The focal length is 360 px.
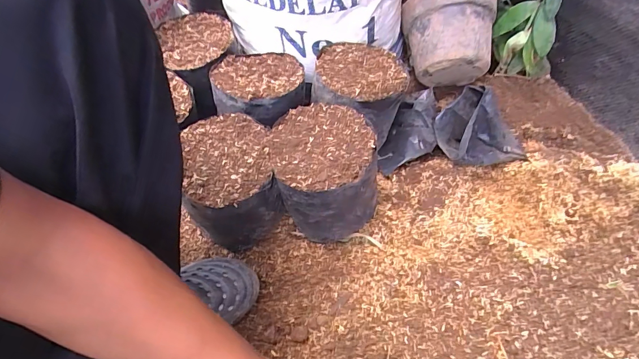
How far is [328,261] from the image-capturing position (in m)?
0.586

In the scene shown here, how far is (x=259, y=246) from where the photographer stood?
24.16 inches

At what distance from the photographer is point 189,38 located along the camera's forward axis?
676 millimetres

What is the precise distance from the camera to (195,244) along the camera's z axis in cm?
61.8

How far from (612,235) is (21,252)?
680 mm

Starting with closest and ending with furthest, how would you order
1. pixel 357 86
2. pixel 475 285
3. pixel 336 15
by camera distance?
pixel 475 285
pixel 357 86
pixel 336 15

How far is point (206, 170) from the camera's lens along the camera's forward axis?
0.512m

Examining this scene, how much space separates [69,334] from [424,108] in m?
0.602

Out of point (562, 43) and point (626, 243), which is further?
point (562, 43)

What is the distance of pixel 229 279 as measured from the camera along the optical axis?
535mm

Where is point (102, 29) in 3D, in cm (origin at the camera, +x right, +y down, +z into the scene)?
(-14.6, -10.2, 24.6)

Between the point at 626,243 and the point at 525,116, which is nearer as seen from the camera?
the point at 626,243

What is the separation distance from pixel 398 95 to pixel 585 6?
0.410m

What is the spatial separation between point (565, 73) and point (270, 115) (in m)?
0.654

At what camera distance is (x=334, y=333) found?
52.0cm

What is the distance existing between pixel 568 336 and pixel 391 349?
0.206 meters

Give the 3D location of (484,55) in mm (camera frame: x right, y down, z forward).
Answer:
(301, -226, 652)

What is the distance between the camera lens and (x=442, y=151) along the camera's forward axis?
66.9 centimetres

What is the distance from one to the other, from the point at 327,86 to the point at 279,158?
0.151m

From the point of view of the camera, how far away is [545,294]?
0.444m

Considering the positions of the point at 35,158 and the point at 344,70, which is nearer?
the point at 35,158

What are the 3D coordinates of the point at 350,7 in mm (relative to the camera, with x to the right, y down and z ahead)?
(54, -301, 626)

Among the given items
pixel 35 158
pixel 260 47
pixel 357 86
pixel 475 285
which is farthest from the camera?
pixel 260 47
